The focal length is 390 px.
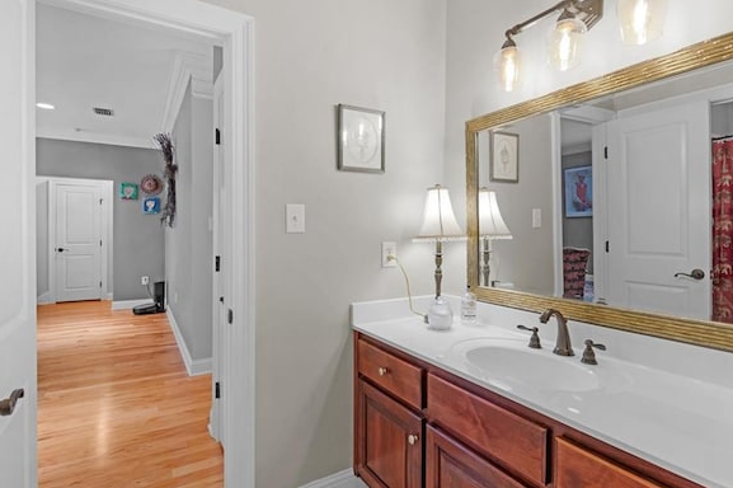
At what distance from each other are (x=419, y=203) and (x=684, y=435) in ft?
4.60

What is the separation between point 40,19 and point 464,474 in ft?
11.5

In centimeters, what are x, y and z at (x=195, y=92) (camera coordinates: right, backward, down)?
(-141, -321, -124)

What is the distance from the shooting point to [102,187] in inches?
252

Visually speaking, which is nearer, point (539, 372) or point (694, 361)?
point (694, 361)

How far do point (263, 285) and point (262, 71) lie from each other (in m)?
0.88

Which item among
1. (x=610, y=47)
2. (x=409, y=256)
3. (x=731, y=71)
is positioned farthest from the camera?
(x=409, y=256)

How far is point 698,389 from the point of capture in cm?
109

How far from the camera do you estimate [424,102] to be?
2031mm

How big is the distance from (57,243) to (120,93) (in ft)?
12.2

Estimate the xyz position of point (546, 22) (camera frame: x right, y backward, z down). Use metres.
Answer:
(0.72, -1.56, -0.89)

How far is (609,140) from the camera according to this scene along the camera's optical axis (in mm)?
1378

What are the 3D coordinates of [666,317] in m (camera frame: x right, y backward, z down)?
(0.93, -1.21, 0.23)

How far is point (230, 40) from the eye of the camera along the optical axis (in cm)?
155

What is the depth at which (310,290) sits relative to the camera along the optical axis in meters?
1.73

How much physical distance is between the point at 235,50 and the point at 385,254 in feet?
3.57

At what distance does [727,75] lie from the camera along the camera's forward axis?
109 centimetres

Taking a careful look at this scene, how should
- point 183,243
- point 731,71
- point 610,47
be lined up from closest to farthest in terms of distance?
point 731,71
point 610,47
point 183,243

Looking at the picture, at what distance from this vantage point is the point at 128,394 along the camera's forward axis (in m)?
2.93

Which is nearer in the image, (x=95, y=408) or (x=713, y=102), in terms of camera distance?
(x=713, y=102)

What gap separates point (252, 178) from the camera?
1571 millimetres

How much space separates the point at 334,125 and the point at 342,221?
1.44ft

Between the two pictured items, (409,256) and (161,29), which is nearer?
(161,29)
